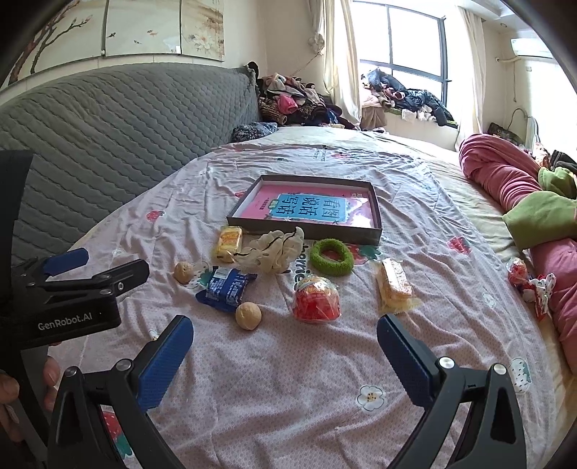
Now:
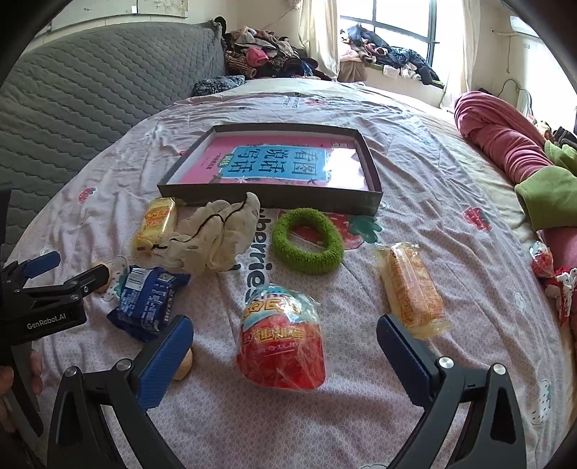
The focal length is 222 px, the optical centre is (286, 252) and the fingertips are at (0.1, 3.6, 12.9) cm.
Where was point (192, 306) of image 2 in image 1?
[260, 291]
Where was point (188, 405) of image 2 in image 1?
[257, 342]
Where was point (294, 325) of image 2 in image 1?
[325, 288]
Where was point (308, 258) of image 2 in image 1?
[332, 265]
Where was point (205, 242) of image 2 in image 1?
[272, 253]
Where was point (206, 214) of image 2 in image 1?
[270, 237]
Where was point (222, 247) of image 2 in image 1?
[282, 257]
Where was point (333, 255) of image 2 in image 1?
[346, 264]
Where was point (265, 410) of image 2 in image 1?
[305, 343]
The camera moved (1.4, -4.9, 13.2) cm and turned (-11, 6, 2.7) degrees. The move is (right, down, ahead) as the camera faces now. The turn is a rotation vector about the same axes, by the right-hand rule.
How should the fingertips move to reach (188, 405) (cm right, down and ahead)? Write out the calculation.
In image 1: (257, 342)
Lens distortion: too large to triangulate
Estimated depth ≈ 11.8 cm
Right of the camera ≈ -6.9 cm
Down from the camera ≈ 10.8 cm
Offset = (right, down, depth) - fingertips = (-6.9, 10.8, 11.8) - (0.1, 3.6, 12.9) = (-7.0, 7.2, -1.1) cm
Between the fingers? no
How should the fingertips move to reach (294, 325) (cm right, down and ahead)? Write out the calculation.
In image 1: (325, 288)
Lens distortion: small
Without the rotation = (325, 288) rotated by (11, -6, -2.7) degrees = (302, 244)
Shift in y = 244 - 325 = -81 px
Pixels from centre = 244 - 252 = -8 px
Depth = (focal length · move down - pixels from centre · move ahead) / shift = (222 · (-4.9) - (-8) · 13.2) / (-81) = (-1087.8 - (-105.6)) / (-81) = -982.2 / (-81) = 12.1 cm
Right of the camera ≈ 0.5 cm
Down from the camera ≈ 4.2 cm
Offset = (right, down, depth) - fingertips = (0.5, 4.2, 12.1) - (0.1, 3.6, 12.9) = (0.4, 0.6, -0.8) cm
Between the fingers? yes
